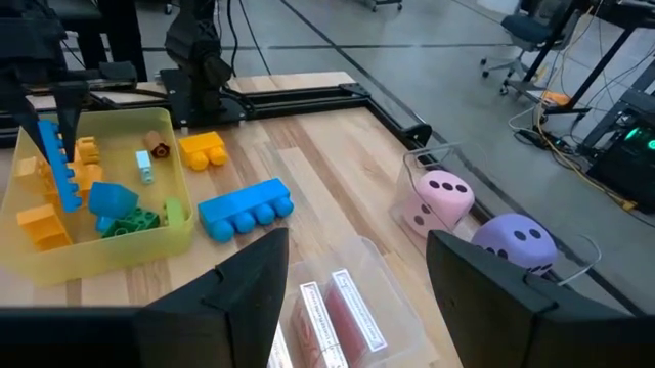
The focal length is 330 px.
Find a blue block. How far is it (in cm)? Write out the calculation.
Position in the image: (249, 208)
Endpoints: (202, 225), (289, 197)
Apparent span = sqrt((289 - 202)^2 + (225 - 197)^2) = 91 px
Real span ≈ 12.7 cm
Distance from the camera = focal length * real span / apparent span = 330 * 12.7 / 91 = 46.1 cm
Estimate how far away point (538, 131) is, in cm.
291.3
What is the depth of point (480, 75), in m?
3.710
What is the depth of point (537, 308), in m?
0.060
